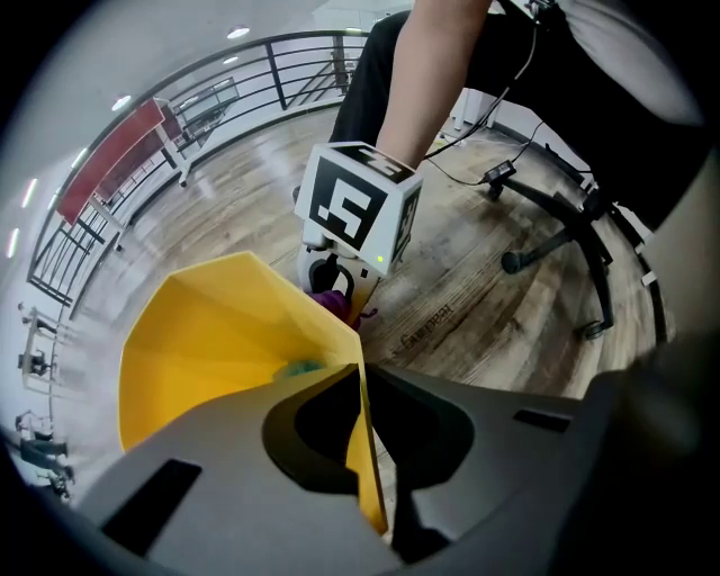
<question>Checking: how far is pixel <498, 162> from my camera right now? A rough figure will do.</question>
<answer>Depth: 29 inches.</answer>
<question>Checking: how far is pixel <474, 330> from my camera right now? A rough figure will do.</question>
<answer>Depth: 13 inches.</answer>
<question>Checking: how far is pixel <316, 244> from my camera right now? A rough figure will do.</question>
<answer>Depth: 6 inches.</answer>
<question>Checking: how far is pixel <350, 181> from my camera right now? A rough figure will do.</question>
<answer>Depth: 4 inches.</answer>
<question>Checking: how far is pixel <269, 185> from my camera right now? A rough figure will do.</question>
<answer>Depth: 26 inches.</answer>
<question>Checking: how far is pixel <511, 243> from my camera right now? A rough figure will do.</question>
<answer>Depth: 17 inches.</answer>
